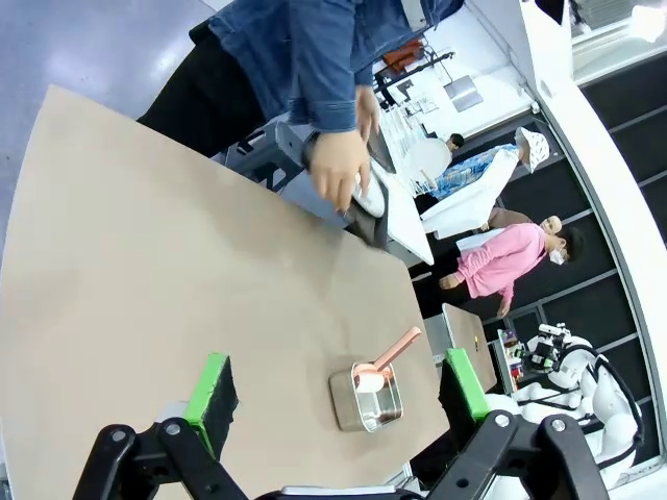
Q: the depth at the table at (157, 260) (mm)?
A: 431
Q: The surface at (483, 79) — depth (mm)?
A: 4013
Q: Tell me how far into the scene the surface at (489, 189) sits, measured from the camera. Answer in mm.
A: 1998
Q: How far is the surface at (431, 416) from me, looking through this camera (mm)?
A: 1008
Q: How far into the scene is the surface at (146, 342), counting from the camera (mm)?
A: 376
